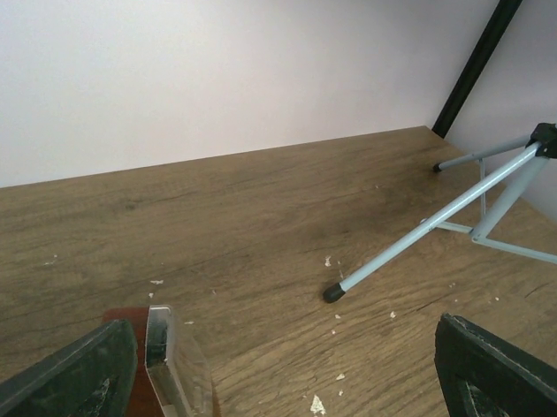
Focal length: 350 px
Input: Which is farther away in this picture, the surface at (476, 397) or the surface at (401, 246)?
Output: the surface at (401, 246)
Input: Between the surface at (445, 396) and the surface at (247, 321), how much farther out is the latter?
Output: 32.6 centimeters
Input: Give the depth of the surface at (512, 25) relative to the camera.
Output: 72.0 centimeters
